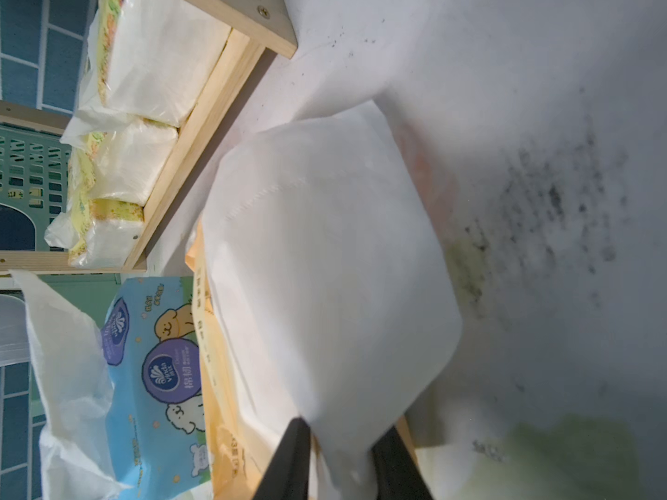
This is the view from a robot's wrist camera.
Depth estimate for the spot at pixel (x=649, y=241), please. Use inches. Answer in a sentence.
The z-distance from the camera to the spot at pixel (x=649, y=241) is 2.9 inches.

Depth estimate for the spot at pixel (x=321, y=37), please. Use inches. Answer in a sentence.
The z-distance from the camera to the spot at pixel (x=321, y=37) is 6.2 inches.

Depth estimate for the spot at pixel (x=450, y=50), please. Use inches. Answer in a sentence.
The z-distance from the camera to the spot at pixel (x=450, y=50) is 4.3 inches.

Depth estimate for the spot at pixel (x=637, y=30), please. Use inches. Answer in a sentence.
The z-distance from the camera to the spot at pixel (x=637, y=30) is 3.0 inches.

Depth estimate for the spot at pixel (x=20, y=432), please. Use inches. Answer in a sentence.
The z-distance from the camera to the spot at pixel (x=20, y=432) is 23.4 inches.

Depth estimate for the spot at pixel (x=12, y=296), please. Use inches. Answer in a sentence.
The z-distance from the camera to the spot at pixel (x=12, y=296) is 21.7 inches.

